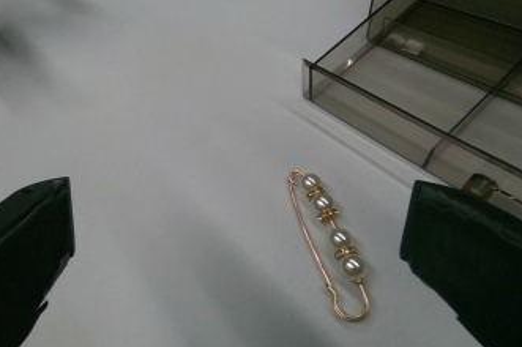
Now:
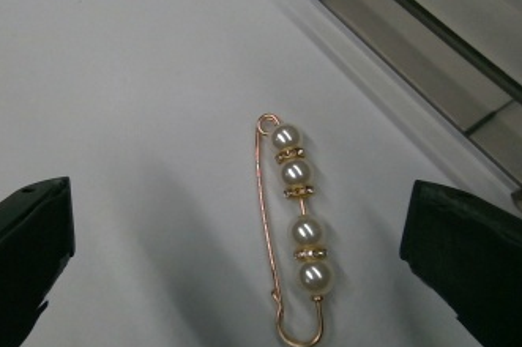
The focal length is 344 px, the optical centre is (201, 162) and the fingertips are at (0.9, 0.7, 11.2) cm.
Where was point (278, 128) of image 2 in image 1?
[304, 177]
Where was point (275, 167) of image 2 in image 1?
[307, 205]
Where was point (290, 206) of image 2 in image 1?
[324, 227]
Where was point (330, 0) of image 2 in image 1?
[318, 100]
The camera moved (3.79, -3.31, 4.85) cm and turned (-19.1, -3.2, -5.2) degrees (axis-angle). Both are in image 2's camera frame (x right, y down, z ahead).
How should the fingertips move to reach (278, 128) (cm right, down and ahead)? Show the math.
Match in image 1: (304, 177)
Lens distortion: small
With the camera's turn undone = (304, 177) rotated by (19.1, 3.2, 5.2) degrees = (333, 70)
Parallax in y = 70 - 128 = -58 px
Pixels from centre = 70 - 162 = -92 px
Depth = (focal length · move down - pixels from centre · move ahead) / parallax = (344 · (-3.31) - (-92) · 4.85) / (-58) = (-1138.64 - (-446.2)) / (-58) = -692.44 / (-58) = 11.9 cm
Right of the camera = (x - centre x) · depth / focal length = (278 - 201) · 11.9 / 344 = 2.7 cm
Down from the camera = (y - centre y) · depth / focal length = (128 - 162) · 11.9 / 344 = -1.2 cm
From the fingertips = (right, down, depth) - fingertips = (2.7, -1.2, 11.9) - (0.9, 0.7, 11.2) = (1.8, -1.9, 0.7) cm
Would the fingertips close on that exact spot? maybe
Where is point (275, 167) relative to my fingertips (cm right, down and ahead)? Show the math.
Match in image 1: (307, 205)
Lens distortion: small
With the camera's turn undone = (307, 205) rotated by (19.1, 3.2, 5.2) degrees = (331, 100)
Parallax in y = 100 - 167 = -67 px
Pixels from centre = 100 - 162 = -62 px
Depth = (focal length · move down - pixels from centre · move ahead) / parallax = (344 · (-3.31) - (-62) · 4.85) / (-67) = (-1138.64 - (-300.7)) / (-67) = -837.94 / (-67) = 12.5 cm
Right of the camera = (x - centre x) · depth / focal length = (275 - 201) · 12.5 / 344 = 2.7 cm
Down from the camera = (y - centre y) · depth / focal length = (167 - 162) · 12.5 / 344 = 0.2 cm
From the fingertips = (right, down, depth) - fingertips = (2.7, 0.2, 12.5) - (0.9, 0.7, 11.2) = (1.8, -0.5, 1.3) cm
Would the fingertips close on that exact spot? maybe
